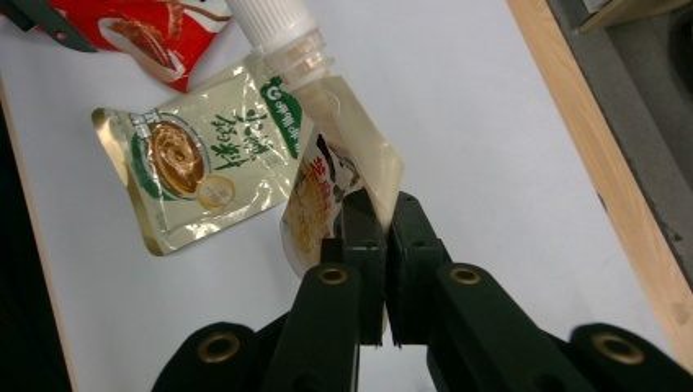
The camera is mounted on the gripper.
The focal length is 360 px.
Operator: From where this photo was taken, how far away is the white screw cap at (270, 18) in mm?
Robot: Its depth is about 85mm.
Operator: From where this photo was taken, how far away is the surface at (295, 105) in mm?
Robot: Its depth is about 303mm.
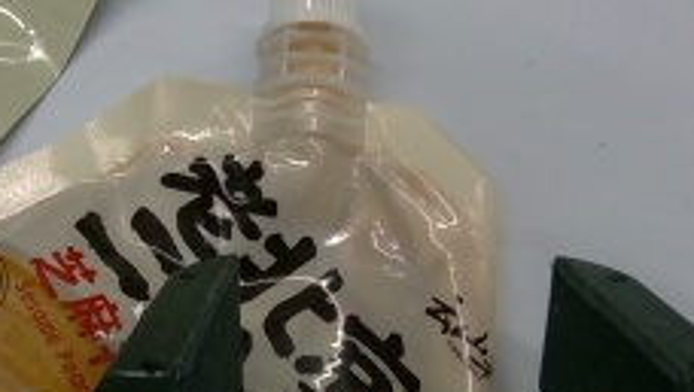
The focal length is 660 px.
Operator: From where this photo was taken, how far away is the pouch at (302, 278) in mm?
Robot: Its depth is about 118mm.
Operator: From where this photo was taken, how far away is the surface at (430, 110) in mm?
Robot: Its depth is about 144mm.
